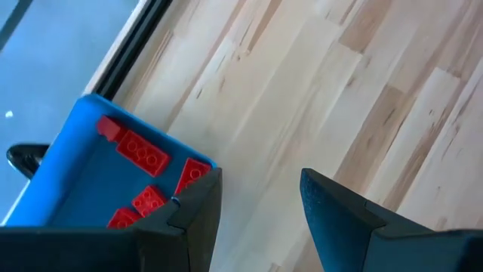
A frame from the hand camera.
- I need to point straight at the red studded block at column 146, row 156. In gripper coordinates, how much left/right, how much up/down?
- Left by 5.3 inches / down by 2.9 inches
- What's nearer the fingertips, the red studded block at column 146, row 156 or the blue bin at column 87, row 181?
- The red studded block
